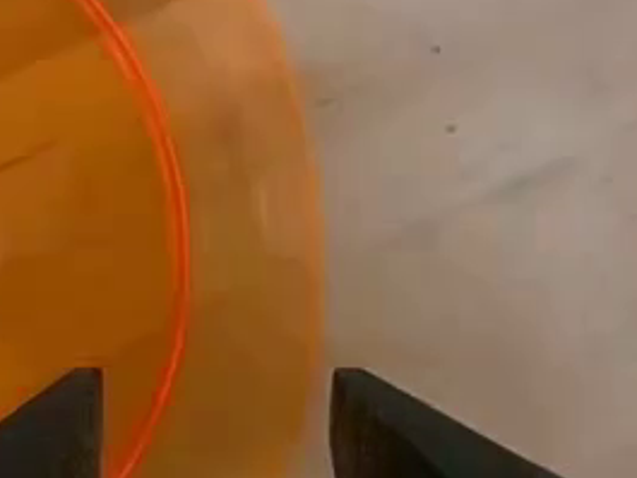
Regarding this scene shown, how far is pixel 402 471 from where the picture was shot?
83 millimetres

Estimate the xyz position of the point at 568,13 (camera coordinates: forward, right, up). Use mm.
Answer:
(123, 35, 33)

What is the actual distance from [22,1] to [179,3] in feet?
0.075

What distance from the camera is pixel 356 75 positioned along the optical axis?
0.118 m

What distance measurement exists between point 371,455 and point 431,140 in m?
0.051

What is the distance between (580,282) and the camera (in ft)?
0.414

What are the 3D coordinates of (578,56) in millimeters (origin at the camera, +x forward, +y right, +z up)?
(124, 37, 26)

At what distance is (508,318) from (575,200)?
0.065 ft

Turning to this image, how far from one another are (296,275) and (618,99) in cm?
5.3

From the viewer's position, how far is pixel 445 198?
0.122m

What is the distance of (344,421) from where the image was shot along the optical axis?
0.098 meters

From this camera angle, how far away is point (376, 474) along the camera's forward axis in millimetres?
90

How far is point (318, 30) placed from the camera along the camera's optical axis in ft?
0.383

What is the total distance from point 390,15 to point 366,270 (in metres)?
0.037

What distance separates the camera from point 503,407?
0.411 feet

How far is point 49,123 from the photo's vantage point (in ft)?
0.361

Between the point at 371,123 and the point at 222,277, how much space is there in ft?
0.103

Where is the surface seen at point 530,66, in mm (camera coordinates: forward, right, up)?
(123, 30, 25)
